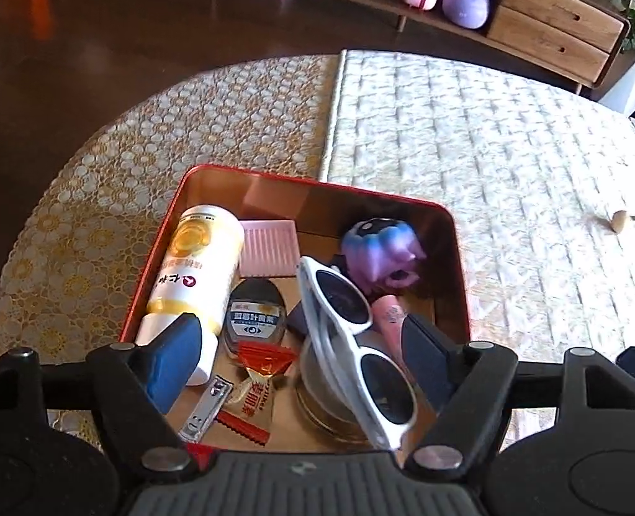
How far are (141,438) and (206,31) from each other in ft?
5.58

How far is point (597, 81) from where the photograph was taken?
59.29 inches

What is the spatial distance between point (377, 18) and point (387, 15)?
76 mm

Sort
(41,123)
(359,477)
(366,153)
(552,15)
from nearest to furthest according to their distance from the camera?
(359,477) < (366,153) < (41,123) < (552,15)

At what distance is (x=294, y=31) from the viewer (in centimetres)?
160.2

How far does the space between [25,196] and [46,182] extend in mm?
64

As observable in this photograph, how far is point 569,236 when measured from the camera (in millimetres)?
417

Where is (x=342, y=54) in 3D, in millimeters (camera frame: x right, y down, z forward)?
(32, -251, 540)

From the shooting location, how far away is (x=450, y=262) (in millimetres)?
294

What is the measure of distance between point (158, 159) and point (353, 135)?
18.7 centimetres

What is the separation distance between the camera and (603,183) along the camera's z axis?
1.617 ft

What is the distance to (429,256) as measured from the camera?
1.062 feet

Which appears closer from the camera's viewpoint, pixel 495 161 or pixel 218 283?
pixel 218 283

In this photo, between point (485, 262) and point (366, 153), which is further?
point (366, 153)

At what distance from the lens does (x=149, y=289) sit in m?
0.25

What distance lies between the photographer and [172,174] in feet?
1.22

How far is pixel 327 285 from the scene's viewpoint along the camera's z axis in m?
0.27

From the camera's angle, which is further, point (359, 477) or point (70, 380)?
point (70, 380)

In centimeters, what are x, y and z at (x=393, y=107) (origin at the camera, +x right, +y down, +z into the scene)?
(8.5, -16.4, 48.9)

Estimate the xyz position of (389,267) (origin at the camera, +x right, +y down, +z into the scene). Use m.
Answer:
(0.045, 0.006, 0.291)

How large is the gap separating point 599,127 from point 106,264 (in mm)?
671

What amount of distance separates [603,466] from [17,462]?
8.5cm

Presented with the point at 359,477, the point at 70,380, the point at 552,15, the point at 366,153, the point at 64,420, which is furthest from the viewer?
the point at 552,15
